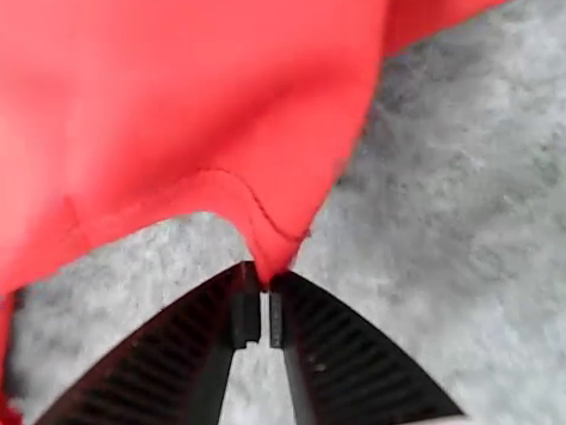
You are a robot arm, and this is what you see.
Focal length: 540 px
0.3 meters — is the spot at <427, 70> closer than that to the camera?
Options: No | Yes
Yes
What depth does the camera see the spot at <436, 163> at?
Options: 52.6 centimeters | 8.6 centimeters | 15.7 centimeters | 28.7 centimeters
15.7 centimeters
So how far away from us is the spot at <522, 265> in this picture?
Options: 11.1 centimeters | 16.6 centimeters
16.6 centimeters
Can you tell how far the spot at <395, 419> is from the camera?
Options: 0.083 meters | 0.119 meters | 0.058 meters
0.083 meters
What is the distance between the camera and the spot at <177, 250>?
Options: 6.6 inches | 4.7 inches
6.6 inches
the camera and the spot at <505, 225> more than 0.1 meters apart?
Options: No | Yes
Yes
